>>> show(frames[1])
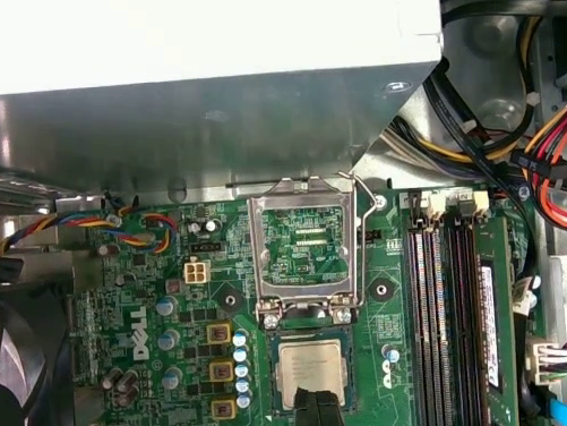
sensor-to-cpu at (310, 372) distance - 8.4 inches
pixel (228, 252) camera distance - 8.8 inches
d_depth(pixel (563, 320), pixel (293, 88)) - 5.2 inches
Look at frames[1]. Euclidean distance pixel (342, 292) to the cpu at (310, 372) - 1.6 inches
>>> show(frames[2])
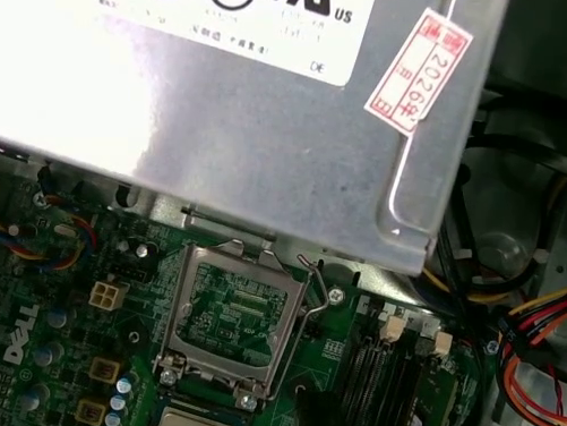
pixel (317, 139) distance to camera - 2.2 inches
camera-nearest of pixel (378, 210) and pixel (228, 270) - Pixel (378, 210)
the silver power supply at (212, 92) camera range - 2.2 inches
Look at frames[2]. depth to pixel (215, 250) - 7.1 inches
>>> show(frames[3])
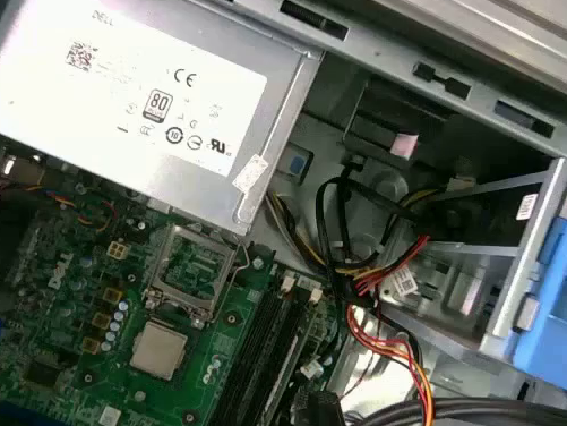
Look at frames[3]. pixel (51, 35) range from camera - 7.6 inches
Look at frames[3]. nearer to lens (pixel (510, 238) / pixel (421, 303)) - Pixel (510, 238)
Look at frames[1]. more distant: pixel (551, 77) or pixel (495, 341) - Pixel (551, 77)
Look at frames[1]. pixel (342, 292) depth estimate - 8.5 inches
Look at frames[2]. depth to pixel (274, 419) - 7.4 inches
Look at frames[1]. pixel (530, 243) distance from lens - 8.3 inches
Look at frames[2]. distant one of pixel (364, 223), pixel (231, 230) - Pixel (231, 230)
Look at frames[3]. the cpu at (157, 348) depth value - 11.9 inches
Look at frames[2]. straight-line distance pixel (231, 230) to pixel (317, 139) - 5.4 inches
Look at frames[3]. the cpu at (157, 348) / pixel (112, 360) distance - 1.3 inches
